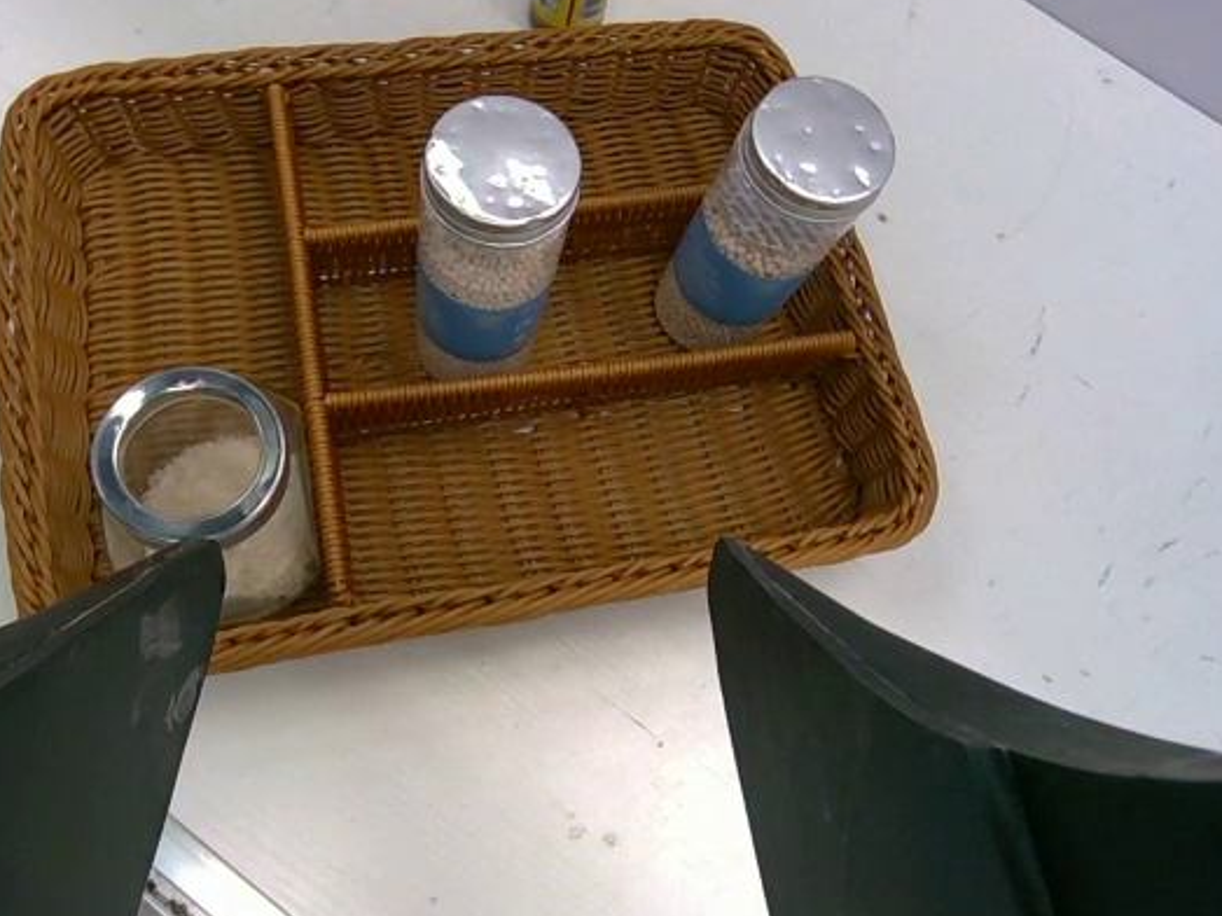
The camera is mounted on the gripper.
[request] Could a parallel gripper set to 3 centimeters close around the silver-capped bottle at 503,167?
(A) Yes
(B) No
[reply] B
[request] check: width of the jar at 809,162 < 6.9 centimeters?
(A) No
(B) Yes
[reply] B
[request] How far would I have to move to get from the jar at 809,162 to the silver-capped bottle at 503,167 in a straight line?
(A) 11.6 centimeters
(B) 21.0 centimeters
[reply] A
